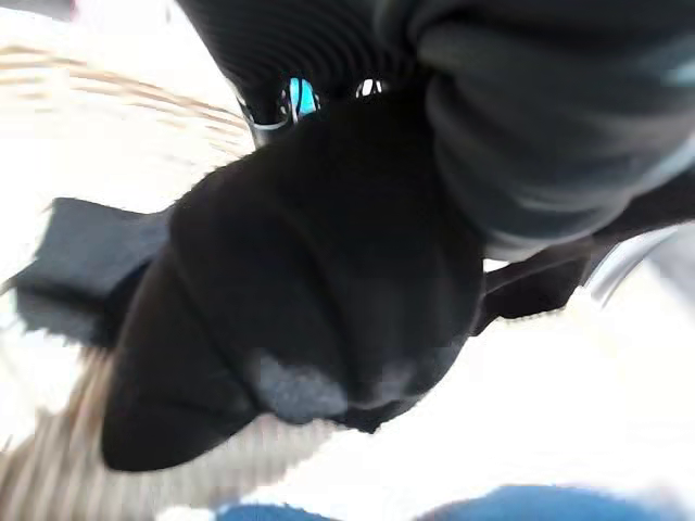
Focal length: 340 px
depth to the point at <397, 106> - 0.070 m
depth to the point at <53, 427> - 0.089 m
depth to the point at <441, 166> - 0.066 m
